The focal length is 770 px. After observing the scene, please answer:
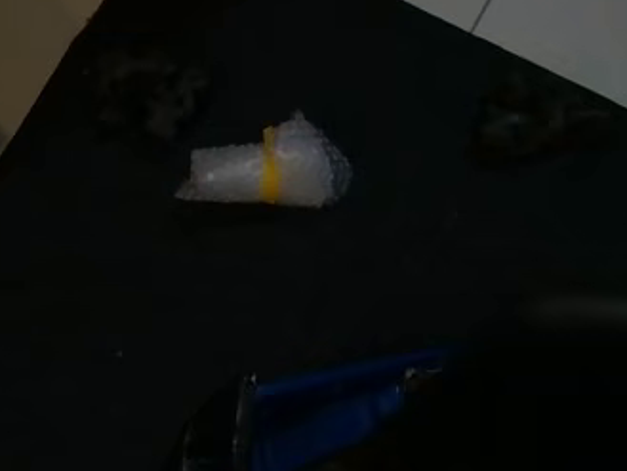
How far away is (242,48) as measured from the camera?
75.8 cm

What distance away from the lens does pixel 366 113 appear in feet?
2.421

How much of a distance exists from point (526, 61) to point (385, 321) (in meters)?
0.284

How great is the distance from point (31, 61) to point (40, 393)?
325 millimetres

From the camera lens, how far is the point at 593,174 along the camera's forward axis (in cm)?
72.0

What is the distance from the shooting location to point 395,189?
716mm

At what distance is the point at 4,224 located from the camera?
0.709 m

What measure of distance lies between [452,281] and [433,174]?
3.98 inches

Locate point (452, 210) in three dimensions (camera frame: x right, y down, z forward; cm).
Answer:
(12.5, -2.1, 71.0)

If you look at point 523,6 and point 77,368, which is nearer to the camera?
point 77,368

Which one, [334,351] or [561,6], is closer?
[334,351]

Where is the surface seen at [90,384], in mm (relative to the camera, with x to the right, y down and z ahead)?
(-199, 132, 669)

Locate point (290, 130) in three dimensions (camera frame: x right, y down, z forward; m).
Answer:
(-0.020, -0.089, 0.678)

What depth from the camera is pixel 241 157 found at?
0.678 m

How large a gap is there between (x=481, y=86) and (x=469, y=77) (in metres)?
0.014

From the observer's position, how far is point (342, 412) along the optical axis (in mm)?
661

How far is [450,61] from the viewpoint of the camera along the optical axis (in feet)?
2.472

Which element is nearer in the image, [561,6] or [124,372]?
[124,372]

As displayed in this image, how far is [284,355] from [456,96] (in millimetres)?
292

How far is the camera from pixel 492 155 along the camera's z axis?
0.725 m
